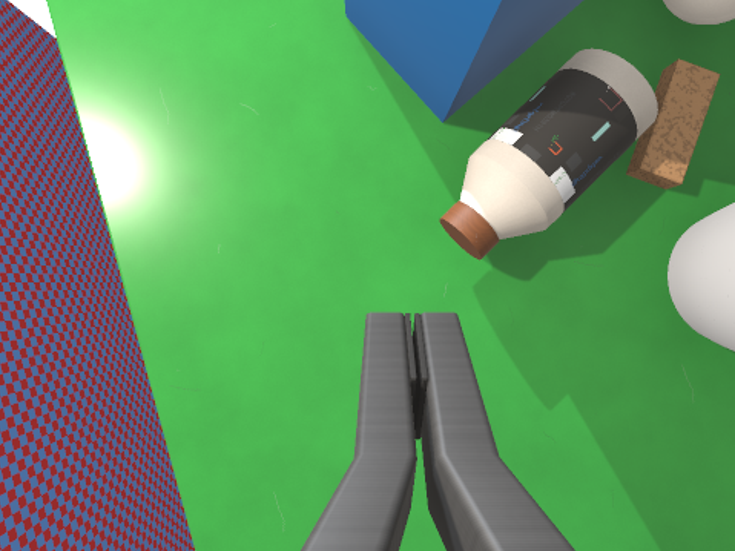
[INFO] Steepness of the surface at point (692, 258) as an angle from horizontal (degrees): 81
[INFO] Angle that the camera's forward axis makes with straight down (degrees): 1
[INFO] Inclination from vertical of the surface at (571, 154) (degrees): 76
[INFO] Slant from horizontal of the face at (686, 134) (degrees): 0
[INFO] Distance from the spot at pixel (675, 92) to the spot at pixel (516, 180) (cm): 12.1
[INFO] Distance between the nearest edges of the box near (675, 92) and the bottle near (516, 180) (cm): 1.0
